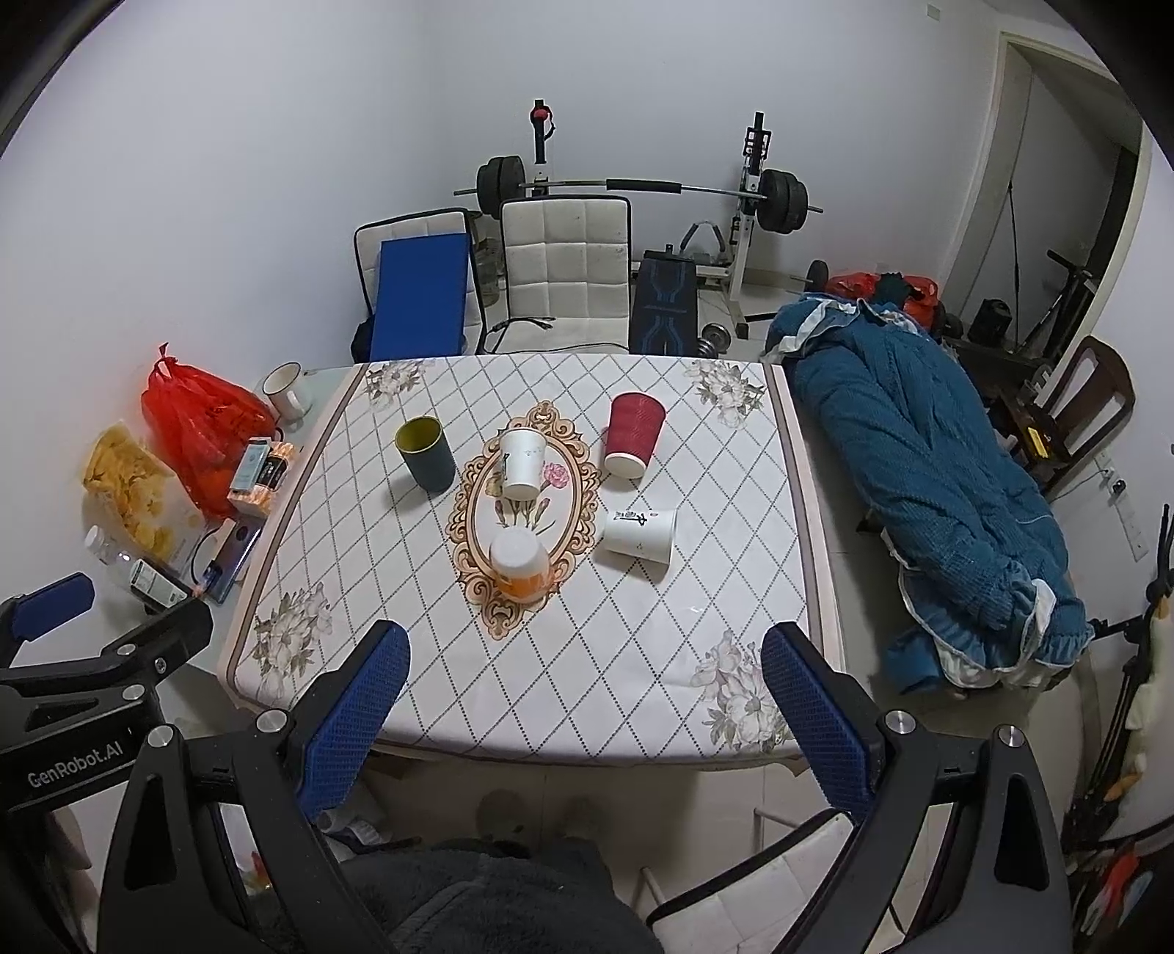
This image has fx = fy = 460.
Operator: How much does the plain white cup at (x=642, y=534) measure along its longest side?
Robot: around 90 mm
Operator: Please give distance of the orange-and-white cup at (x=519, y=561) from the plain white cup at (x=642, y=534).
Robot: around 158 mm
Operator: More than 52 mm wide: is that true of the orange-and-white cup at (x=519, y=561)? Write 1 for yes and 0 for no.
Robot: 1
Operator: Determine the physical width of the plain white cup at (x=642, y=534).
Robot: around 59 mm
Operator: Give me the depth of the blue blanket at (x=923, y=428).
Robot: around 1214 mm
